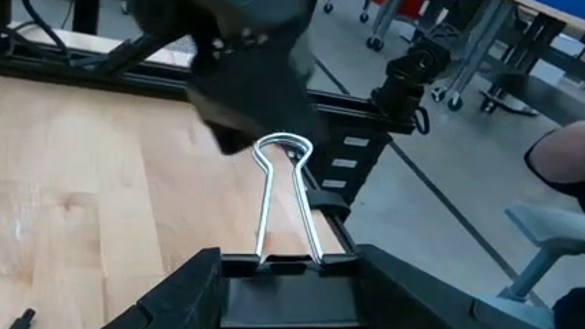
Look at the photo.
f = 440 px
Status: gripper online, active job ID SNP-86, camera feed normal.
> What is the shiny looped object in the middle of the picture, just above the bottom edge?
It is the silver wire handle of a binder clip.
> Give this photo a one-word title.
Workshop
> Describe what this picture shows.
A black gripper holds a binder clip with silver wire handles near the edge of a wooden tabletop, with black equipment, wheeled furniture and a grey floor behind it.
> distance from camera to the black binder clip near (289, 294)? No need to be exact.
0.1 m
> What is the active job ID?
The active job ID is SNP-86.
